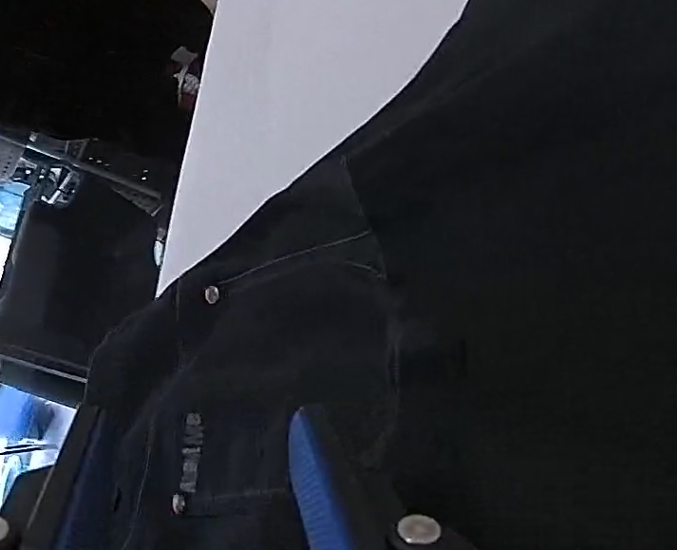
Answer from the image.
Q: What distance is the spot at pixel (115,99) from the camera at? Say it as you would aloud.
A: one hundred thirty-one centimetres
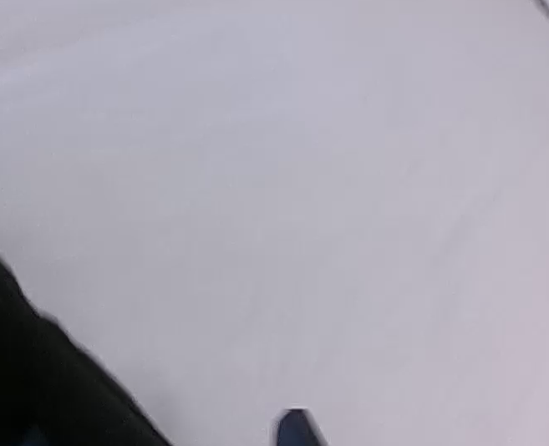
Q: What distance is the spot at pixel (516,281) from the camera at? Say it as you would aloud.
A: forty-one centimetres
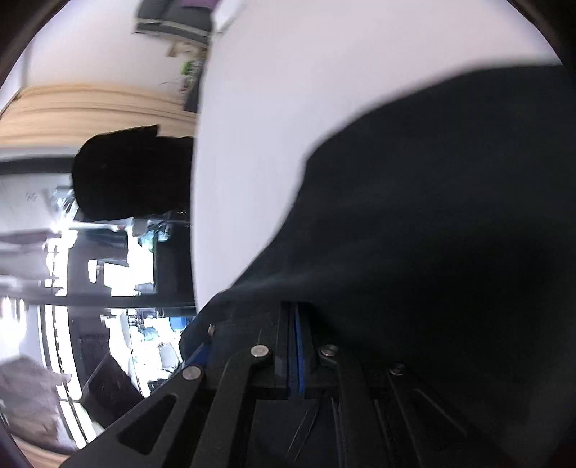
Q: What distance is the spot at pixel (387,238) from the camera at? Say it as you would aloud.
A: ten centimetres
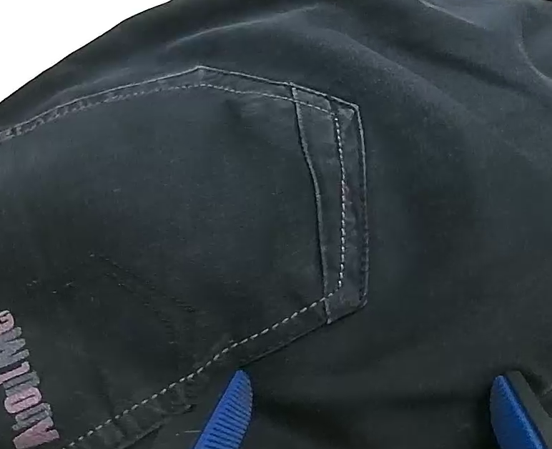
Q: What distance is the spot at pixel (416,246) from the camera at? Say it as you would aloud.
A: fourteen centimetres
